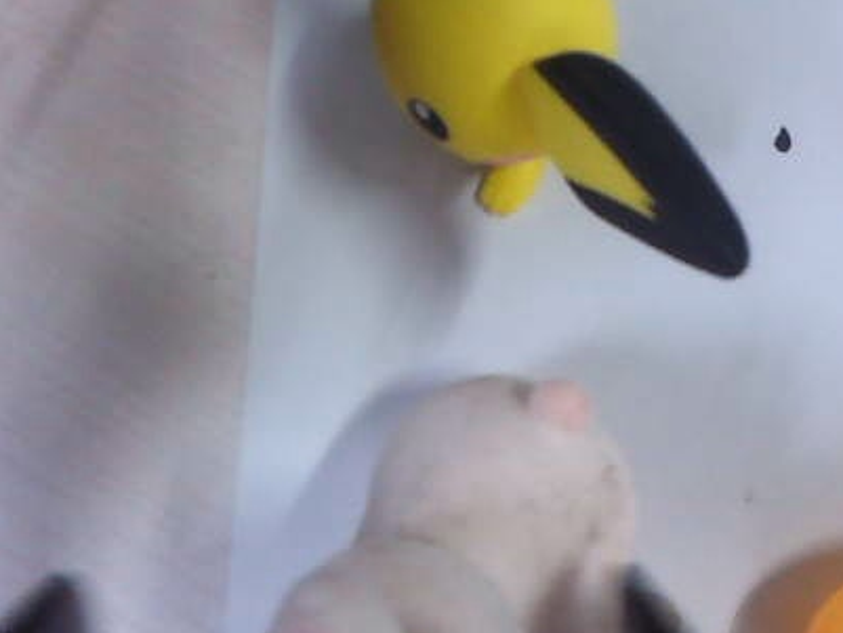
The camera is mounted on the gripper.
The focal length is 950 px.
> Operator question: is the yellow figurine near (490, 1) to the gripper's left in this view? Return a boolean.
False
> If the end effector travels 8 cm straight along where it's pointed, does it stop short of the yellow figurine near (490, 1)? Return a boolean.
False
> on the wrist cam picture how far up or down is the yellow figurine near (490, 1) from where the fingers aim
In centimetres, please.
4.8 cm up.
